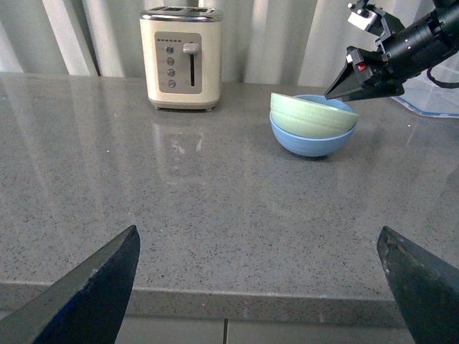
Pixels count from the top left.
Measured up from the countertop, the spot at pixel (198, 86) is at 6.5 cm.
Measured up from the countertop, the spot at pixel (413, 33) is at 18.8 cm.
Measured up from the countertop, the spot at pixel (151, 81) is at 7.1 cm.
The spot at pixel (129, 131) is 0.0 cm above the countertop.
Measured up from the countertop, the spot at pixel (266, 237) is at 0.0 cm.
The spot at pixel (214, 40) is 14.9 cm above the countertop.
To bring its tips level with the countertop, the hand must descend 14.6 cm.
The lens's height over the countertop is 21.8 cm.
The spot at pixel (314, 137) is 4.8 cm above the countertop.
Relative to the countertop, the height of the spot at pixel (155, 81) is 7.2 cm.
